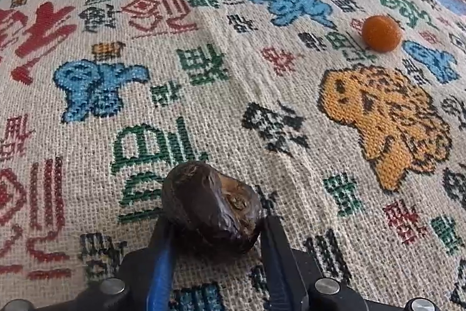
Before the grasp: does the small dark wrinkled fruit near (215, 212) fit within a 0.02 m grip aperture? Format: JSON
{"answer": false}
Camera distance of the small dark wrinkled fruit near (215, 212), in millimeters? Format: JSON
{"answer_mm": 105}
